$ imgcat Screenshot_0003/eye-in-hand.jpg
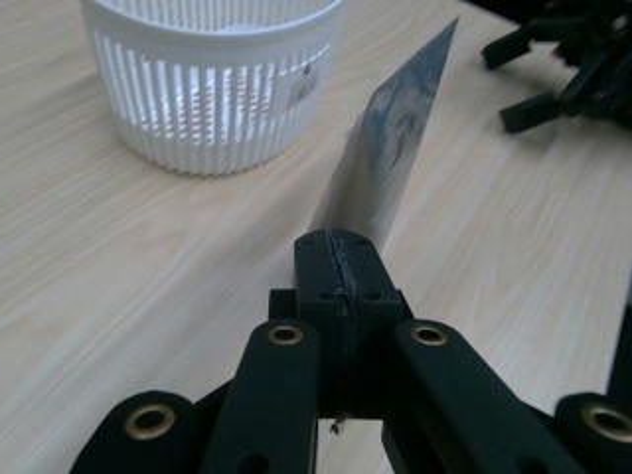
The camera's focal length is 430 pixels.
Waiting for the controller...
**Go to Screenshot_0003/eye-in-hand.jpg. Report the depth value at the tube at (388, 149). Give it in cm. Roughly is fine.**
15 cm

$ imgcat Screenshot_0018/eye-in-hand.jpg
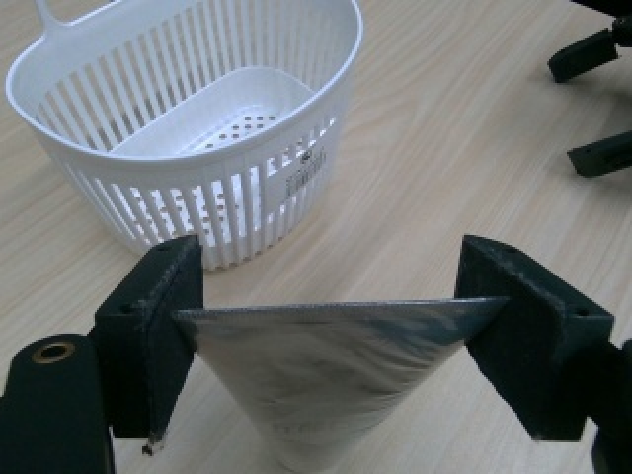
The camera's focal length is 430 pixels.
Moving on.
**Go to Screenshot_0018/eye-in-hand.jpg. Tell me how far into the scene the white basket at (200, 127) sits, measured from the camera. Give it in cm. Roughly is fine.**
28 cm

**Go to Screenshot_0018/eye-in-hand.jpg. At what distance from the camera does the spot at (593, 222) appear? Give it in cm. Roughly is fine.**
27 cm

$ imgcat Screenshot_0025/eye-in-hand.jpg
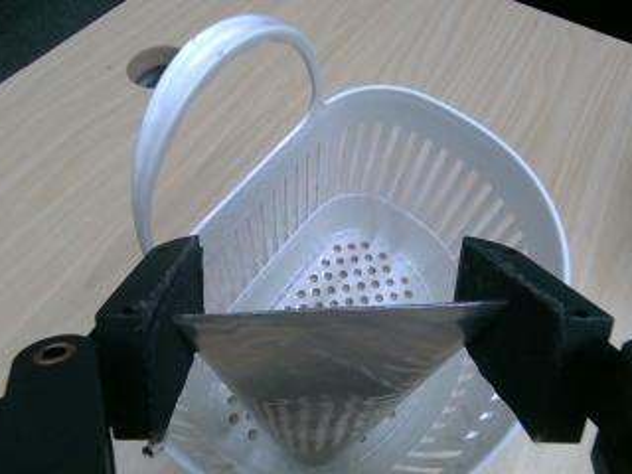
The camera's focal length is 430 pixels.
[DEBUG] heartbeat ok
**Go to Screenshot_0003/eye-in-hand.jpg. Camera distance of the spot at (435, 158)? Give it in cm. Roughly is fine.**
33 cm

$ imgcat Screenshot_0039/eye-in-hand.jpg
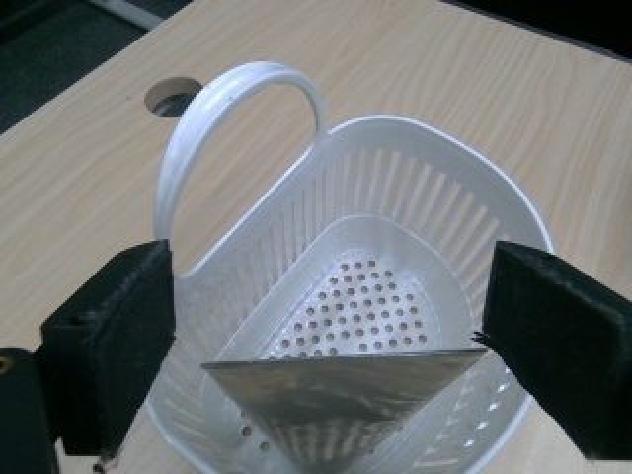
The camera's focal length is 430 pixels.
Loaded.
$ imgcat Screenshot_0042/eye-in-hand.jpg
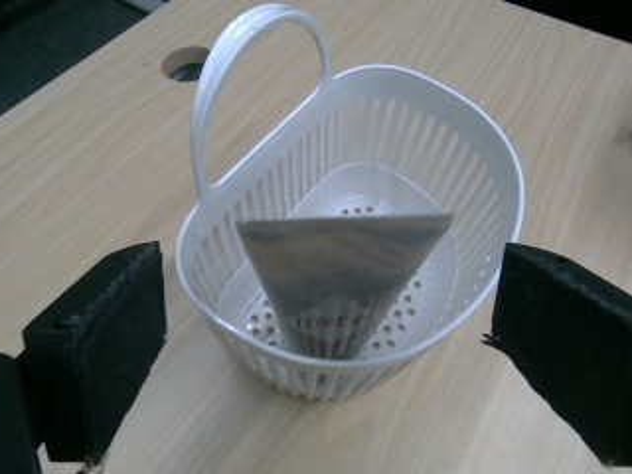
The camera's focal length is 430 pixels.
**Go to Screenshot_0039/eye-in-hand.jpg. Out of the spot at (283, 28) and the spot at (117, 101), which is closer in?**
The spot at (117, 101)

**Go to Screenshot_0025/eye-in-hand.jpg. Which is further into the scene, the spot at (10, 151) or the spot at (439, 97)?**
The spot at (439, 97)

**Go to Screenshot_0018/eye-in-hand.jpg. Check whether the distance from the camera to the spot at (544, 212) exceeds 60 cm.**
No

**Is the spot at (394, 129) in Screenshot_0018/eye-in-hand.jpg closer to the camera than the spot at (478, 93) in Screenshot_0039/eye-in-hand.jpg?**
Yes

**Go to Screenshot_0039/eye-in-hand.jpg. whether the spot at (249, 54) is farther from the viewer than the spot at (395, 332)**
Yes

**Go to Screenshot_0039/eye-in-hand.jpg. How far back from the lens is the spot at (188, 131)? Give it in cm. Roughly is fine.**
12 cm

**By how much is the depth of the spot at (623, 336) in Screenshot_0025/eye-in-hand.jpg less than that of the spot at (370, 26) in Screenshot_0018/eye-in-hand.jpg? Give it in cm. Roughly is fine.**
13 cm

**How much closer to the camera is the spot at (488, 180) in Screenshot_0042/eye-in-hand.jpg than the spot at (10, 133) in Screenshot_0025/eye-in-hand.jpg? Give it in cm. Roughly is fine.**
7 cm

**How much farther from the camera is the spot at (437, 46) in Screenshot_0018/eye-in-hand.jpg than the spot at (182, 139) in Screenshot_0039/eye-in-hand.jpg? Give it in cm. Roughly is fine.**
24 cm

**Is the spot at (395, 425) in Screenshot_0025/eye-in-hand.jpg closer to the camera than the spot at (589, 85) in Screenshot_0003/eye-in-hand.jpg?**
Yes

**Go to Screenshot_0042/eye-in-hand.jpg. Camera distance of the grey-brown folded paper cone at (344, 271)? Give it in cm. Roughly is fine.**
14 cm

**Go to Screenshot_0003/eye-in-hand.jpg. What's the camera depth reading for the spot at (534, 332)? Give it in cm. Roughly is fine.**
25 cm

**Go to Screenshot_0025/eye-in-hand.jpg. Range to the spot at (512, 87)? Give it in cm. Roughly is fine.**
34 cm

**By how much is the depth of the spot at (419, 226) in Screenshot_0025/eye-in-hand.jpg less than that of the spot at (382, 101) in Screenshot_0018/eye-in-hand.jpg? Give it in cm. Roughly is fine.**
9 cm

